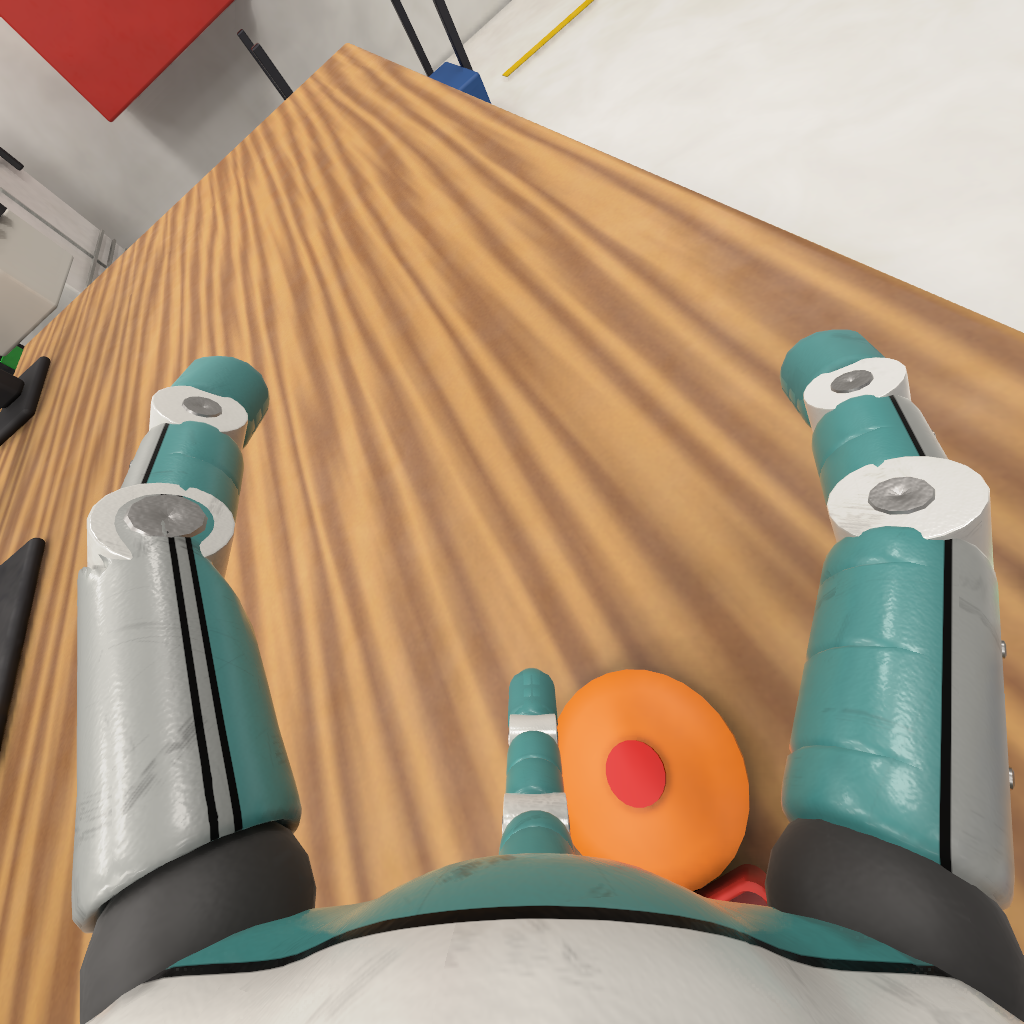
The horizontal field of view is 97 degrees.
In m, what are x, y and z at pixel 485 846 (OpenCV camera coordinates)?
(-0.014, 0.183, 0.248)

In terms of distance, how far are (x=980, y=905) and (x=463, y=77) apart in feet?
9.426

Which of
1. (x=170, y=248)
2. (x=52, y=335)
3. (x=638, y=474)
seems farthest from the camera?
(x=52, y=335)

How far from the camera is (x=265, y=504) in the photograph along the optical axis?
0.470 m

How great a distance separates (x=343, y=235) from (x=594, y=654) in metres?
0.701

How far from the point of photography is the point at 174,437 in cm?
8.2

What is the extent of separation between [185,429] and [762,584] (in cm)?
25.7

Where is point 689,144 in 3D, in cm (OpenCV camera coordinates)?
(63.9, -132.3, 163.4)

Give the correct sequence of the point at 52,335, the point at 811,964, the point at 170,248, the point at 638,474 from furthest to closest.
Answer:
the point at 52,335 → the point at 170,248 → the point at 638,474 → the point at 811,964

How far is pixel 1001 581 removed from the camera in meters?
0.203

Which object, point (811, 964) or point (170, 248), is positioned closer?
point (811, 964)

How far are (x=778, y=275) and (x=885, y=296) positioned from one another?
67 mm

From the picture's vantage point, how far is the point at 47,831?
405 millimetres

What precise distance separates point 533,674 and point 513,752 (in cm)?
3.4

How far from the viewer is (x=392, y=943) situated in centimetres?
2.6

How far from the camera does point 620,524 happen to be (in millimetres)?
292

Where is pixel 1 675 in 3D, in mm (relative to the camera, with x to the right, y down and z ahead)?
(-592, 190, 527)

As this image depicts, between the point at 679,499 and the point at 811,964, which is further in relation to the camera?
the point at 679,499

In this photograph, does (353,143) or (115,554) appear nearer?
(115,554)

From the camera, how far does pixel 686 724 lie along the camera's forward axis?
20.2 cm

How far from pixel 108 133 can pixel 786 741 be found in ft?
13.803

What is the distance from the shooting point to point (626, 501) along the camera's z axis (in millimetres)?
297

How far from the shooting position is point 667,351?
33.3 cm
